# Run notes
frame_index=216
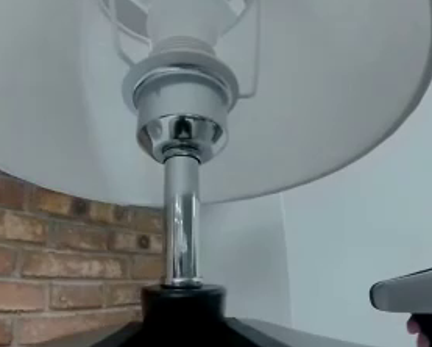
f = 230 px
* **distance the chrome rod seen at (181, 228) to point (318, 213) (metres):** 0.48
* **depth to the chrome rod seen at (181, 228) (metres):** 0.10
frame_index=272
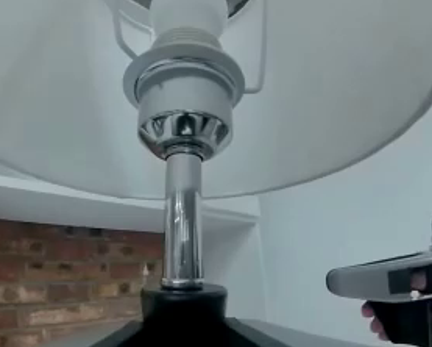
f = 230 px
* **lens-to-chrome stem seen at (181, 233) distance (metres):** 0.10
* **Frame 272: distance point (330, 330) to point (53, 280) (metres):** 0.96
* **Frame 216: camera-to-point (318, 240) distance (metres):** 0.49
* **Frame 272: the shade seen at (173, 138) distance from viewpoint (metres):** 0.10
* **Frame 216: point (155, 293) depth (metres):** 0.09
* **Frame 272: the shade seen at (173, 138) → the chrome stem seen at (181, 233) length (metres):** 0.04
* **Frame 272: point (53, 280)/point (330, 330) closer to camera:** point (53, 280)
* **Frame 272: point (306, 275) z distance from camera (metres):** 0.87
